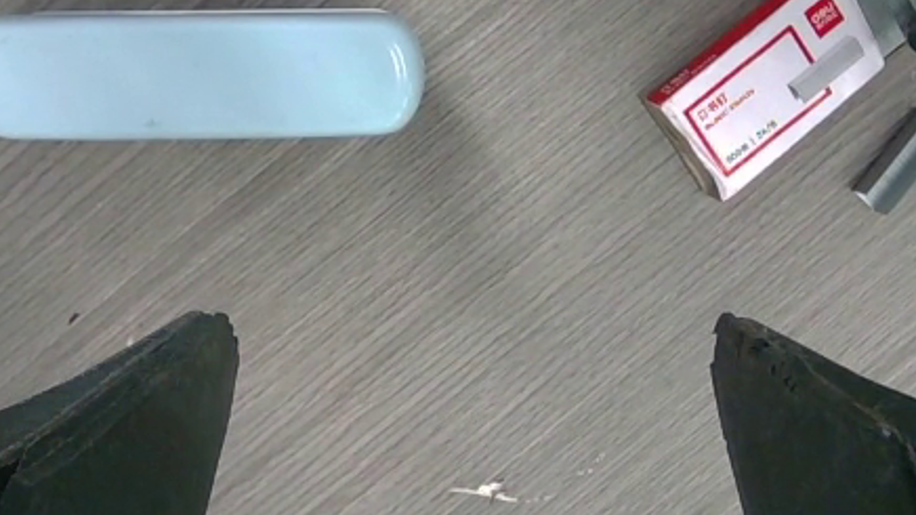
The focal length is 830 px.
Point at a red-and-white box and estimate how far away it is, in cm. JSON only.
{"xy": [732, 114], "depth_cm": 25.3}
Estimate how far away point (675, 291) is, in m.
0.278
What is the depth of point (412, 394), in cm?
26.7
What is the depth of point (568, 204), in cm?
26.1
